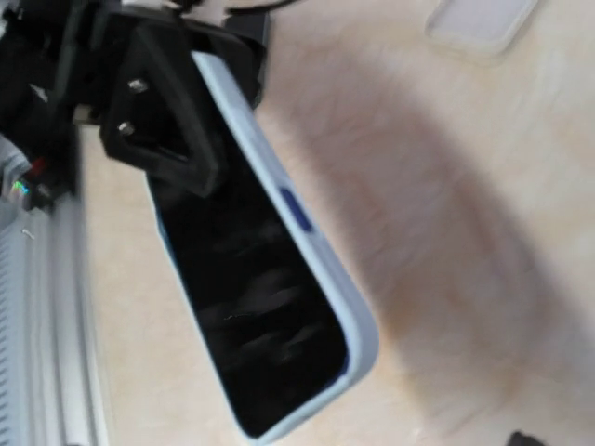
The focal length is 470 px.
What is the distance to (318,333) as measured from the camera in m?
0.133

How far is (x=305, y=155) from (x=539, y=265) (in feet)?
0.623

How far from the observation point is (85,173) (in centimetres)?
46.9

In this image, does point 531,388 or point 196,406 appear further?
point 196,406

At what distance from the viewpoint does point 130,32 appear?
7.37 inches

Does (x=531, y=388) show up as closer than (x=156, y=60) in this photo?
No

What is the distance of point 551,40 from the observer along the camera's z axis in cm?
33.3

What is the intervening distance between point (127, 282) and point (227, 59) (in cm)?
23.2

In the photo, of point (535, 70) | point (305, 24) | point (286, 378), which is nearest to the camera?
point (286, 378)

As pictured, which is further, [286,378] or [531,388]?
[531,388]

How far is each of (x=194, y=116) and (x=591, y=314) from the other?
23.3cm

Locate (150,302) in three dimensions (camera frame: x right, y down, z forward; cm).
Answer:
(-10.9, 6.1, 35.2)

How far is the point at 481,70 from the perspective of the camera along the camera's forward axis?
346 mm

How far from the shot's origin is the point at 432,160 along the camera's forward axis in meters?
0.324

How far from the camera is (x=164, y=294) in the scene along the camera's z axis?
1.155ft

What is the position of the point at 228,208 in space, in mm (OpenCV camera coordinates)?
(-23, -5, 169)

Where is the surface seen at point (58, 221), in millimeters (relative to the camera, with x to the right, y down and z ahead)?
(-234, -2, 444)

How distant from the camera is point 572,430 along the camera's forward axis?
21.4 cm

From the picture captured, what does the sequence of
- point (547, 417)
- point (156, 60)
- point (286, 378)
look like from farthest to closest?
point (547, 417) > point (156, 60) > point (286, 378)

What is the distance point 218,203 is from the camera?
0.174 metres

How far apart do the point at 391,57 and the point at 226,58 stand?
0.227 meters

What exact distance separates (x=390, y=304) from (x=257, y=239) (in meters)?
0.155

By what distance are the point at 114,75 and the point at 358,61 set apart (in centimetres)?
25.0
